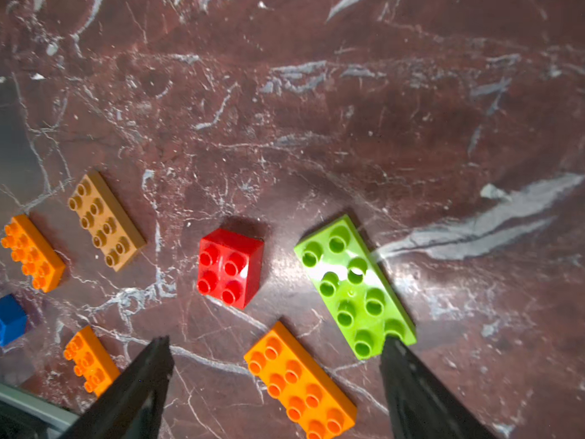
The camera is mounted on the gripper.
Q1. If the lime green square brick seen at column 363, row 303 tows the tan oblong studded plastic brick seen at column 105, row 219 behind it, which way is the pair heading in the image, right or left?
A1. right

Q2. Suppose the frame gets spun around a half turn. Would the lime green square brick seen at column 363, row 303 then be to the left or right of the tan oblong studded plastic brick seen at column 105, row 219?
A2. left

